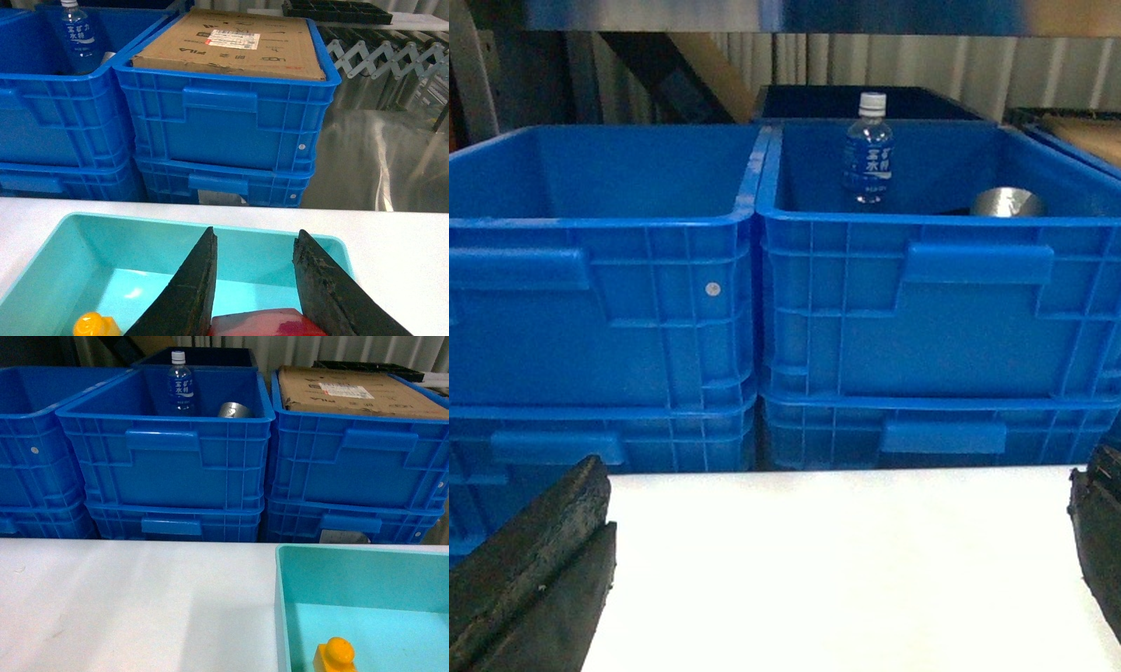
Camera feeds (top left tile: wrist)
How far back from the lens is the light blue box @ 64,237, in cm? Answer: Seen from the camera, the light blue box @ 64,237 lies at a depth of 31 cm.
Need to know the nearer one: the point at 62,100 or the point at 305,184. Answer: Between the point at 62,100 and the point at 305,184, the one that comes first in depth is the point at 62,100.
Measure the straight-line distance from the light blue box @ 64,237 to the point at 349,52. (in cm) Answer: Straight-line distance, the light blue box @ 64,237 to the point at 349,52: 115 cm.
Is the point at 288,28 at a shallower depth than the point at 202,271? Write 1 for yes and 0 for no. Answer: 0
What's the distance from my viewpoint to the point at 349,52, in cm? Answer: The distance between the lens and the point at 349,52 is 109 cm.
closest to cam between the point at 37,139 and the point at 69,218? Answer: Between the point at 37,139 and the point at 69,218, the lens is nearest to the point at 69,218.
